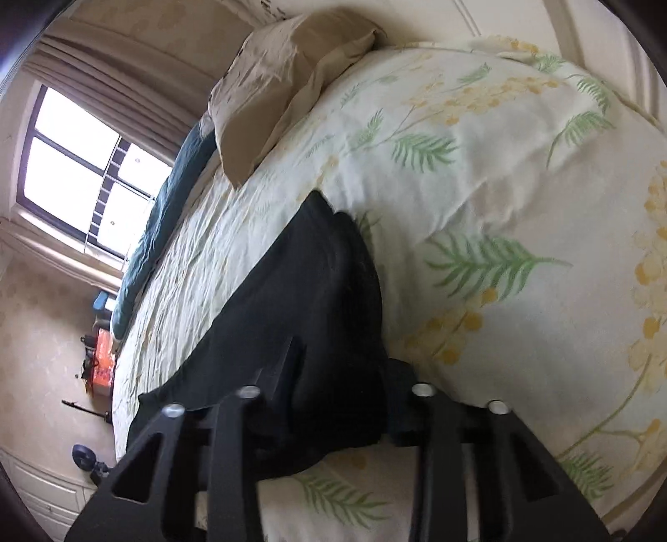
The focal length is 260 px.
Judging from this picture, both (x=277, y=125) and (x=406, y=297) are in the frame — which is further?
(x=277, y=125)

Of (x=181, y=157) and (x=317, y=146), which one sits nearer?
(x=317, y=146)

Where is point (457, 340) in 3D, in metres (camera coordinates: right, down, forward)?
(0.050, 0.025, 0.096)

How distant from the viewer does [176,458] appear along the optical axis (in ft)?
0.15

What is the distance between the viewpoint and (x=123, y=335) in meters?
1.06

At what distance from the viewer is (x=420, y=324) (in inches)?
4.30

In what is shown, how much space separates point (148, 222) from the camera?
32.71 inches

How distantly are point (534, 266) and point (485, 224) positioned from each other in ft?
0.10

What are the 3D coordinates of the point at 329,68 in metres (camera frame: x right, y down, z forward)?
(-0.012, -0.318, 0.287)

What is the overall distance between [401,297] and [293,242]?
3.73 inches

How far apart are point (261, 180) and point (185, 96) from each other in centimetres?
139.6

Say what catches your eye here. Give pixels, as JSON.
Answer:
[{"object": "bright window", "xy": [79, 167]}]

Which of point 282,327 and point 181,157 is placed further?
point 181,157

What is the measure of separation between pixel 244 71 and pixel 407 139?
498mm

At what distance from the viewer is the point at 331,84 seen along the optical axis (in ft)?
1.01

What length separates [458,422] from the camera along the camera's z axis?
6.1 cm

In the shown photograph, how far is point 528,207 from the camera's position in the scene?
0.08 meters

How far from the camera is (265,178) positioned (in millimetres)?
308
